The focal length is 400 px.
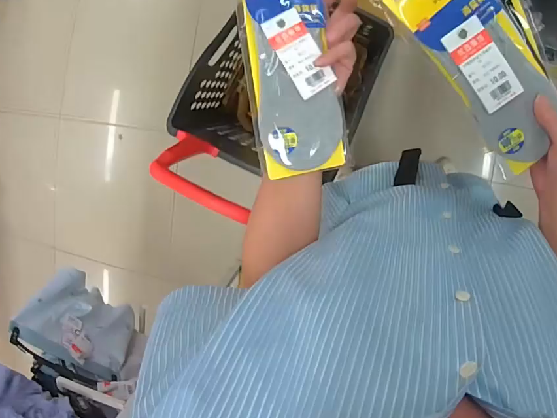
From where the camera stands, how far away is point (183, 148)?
2.637 ft

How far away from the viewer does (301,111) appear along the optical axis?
0.403m

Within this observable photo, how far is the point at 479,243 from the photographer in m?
0.351

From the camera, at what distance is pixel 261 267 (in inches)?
17.55

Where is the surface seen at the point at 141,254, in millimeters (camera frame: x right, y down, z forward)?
(-616, 211, 1734)

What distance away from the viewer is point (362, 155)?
4.651 ft

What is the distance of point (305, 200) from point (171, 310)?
18.7cm

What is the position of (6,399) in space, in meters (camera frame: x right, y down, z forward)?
(-0.493, 0.358, 0.548)

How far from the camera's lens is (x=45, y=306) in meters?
0.764

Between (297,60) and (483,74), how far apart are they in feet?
0.622

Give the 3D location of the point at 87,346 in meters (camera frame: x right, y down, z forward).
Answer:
(-0.447, 0.329, 0.832)

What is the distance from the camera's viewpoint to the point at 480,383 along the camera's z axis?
0.638 ft

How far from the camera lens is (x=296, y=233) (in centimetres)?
44.6

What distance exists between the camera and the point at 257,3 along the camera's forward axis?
14.33 inches
